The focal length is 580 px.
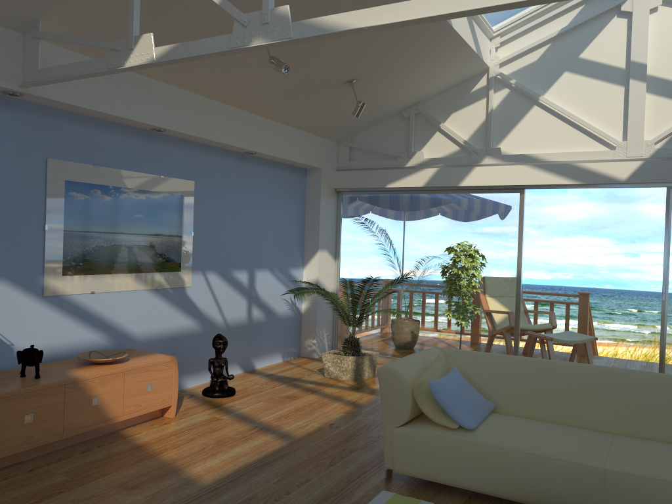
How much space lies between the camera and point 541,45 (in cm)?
591

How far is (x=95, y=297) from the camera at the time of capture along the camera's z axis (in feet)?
14.2

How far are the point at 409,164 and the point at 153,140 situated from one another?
294 centimetres

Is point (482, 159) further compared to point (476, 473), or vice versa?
point (482, 159)

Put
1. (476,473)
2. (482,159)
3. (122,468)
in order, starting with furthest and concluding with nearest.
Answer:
1. (482,159)
2. (122,468)
3. (476,473)

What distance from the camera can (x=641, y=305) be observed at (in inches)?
444

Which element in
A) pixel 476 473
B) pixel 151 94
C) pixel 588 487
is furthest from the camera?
pixel 151 94

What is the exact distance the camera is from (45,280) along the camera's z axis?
395 cm

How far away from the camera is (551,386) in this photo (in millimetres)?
3486

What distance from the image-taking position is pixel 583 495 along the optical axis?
277cm

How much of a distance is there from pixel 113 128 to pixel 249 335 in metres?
2.50

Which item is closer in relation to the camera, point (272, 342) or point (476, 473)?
point (476, 473)

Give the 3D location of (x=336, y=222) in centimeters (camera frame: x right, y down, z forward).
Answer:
(1, -35, 707)

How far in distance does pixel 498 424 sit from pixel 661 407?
89cm

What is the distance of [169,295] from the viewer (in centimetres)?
497

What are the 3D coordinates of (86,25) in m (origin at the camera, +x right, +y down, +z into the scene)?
(-1.56, -1.42, 3.65)

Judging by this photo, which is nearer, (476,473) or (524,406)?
(476,473)

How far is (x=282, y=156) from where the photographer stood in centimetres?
601

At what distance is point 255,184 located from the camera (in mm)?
5958

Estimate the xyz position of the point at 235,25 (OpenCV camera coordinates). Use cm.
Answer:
(-48, -107, 275)

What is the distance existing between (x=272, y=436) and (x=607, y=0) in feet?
16.6

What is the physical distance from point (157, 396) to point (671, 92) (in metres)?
5.17

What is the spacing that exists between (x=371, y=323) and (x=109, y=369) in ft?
11.7
